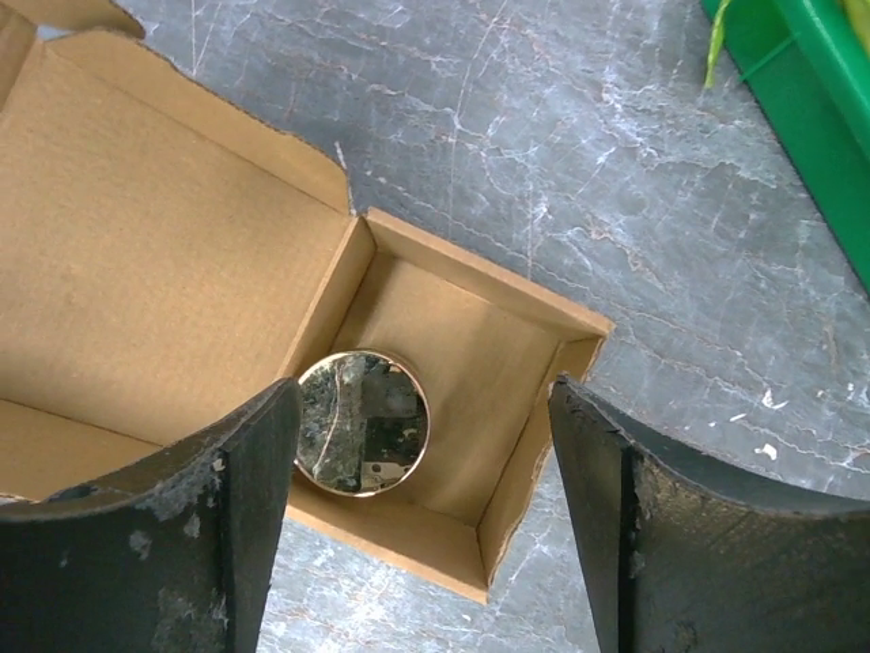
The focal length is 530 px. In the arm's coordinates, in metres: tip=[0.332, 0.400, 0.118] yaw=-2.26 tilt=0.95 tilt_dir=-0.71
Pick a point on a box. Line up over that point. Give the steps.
Box: pixel (188, 259)
Going straight down, the gripper lands at: (420, 384)
Gap right in the picture ≈ -0.074 m
Gap up in the picture ≈ 0.041 m
Picture right, in the arm's axes = (cos(yaw), sin(yaw)) = (cos(-2.26), sin(-2.26)) = (-0.636, -0.772)
Picture up, in the arm's axes = (-sin(yaw), cos(yaw)) = (0.772, -0.636)
Move = gap right × picture right + gap up × picture up = -0.074 × (-0.636, -0.772) + 0.041 × (0.772, -0.636) = (0.079, 0.031) m
Goal = tip + move = (0.332, 0.400) + (0.079, 0.031) = (0.411, 0.431) m
Length of the move = √(0.079² + 0.031²) = 0.085 m
Lined up already (within 0.02 m)? 0.085 ≥ 0.02, so no
